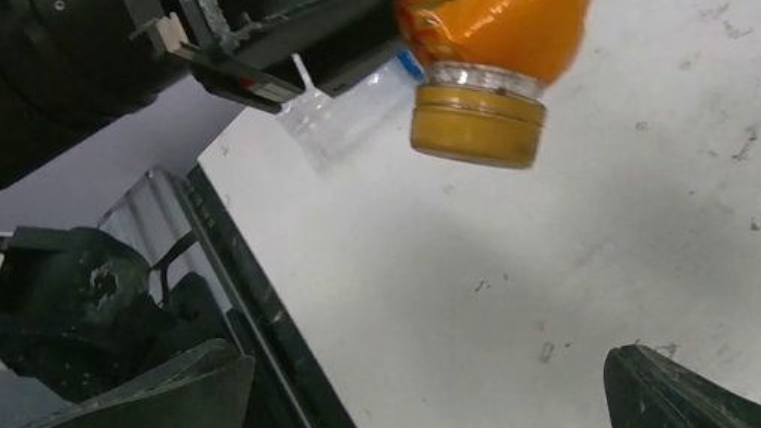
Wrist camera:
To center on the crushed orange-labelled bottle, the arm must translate right.
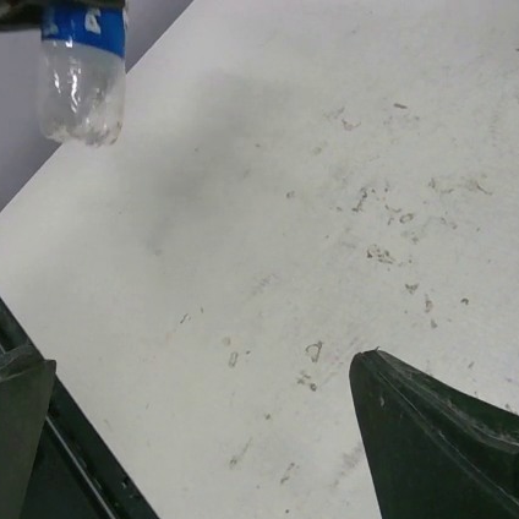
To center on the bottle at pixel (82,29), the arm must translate left.
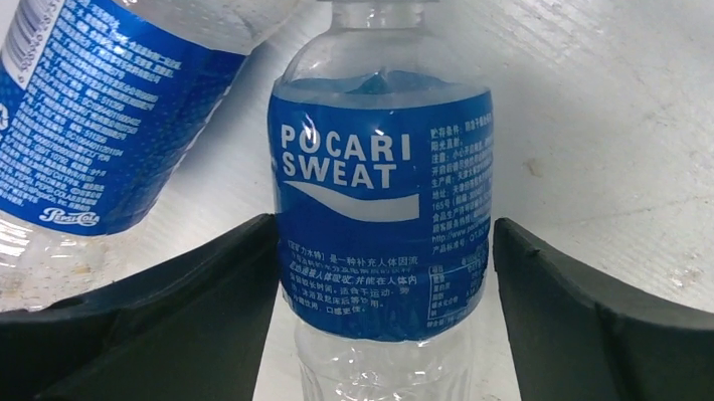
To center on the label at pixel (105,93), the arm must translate left.
